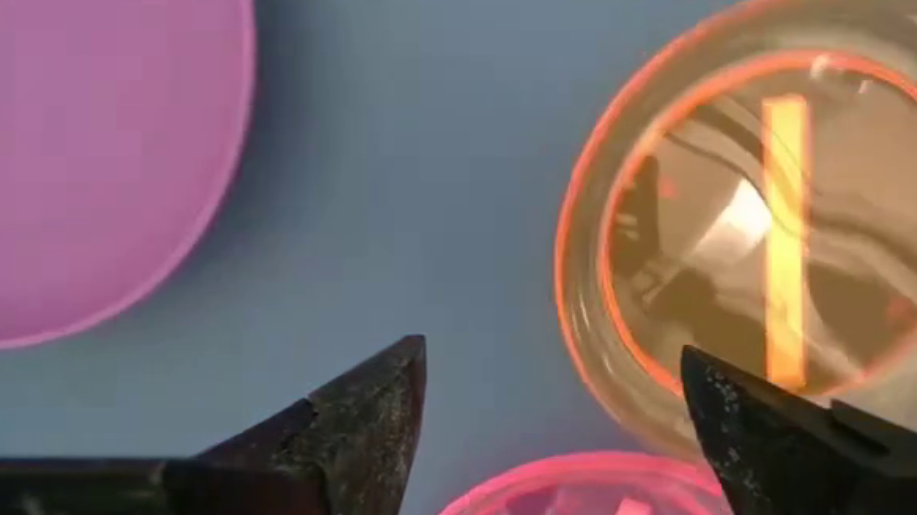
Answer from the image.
distance, fingertips to the small orange plate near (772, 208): 9.9 cm
